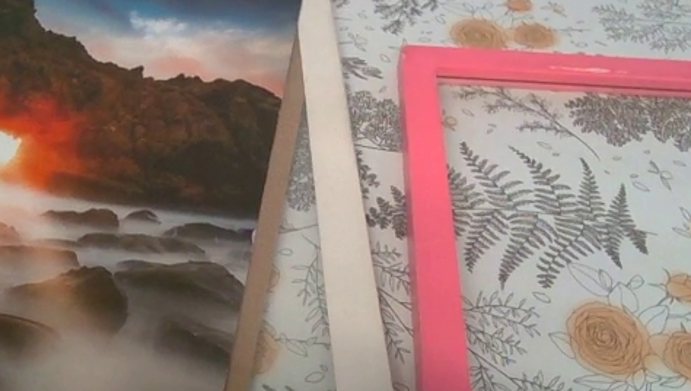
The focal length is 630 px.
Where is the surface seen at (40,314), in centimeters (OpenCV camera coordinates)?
(-14.4, 5.6, 28.5)

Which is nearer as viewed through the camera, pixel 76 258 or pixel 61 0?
pixel 76 258

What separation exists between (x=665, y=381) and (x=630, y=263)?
0.07 meters

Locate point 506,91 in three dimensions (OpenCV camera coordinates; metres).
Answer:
(0.104, -0.067, 0.417)

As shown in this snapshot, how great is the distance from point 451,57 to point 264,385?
0.782 feet

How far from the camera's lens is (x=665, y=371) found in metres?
0.29

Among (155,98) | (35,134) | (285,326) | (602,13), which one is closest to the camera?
(285,326)

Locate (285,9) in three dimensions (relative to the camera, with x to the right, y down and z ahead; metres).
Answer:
(-0.044, -0.131, 0.449)

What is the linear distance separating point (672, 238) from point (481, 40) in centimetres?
18.8

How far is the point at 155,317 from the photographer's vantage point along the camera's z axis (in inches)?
11.35

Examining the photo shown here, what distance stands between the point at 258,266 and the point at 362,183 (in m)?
0.08

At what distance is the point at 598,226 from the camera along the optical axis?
34.9 cm

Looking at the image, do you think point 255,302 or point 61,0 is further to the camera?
point 61,0

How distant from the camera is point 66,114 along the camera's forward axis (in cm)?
36.9

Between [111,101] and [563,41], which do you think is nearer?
[111,101]

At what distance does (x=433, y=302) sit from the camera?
289 mm

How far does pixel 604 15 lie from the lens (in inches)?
18.95

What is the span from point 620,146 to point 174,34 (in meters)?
0.30

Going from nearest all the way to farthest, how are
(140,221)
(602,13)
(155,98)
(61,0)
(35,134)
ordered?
(140,221) < (35,134) < (155,98) < (61,0) < (602,13)

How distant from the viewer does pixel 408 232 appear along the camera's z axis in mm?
328

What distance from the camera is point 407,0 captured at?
476mm

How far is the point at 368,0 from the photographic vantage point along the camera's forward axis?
0.47 meters

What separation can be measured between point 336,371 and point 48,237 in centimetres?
16.3
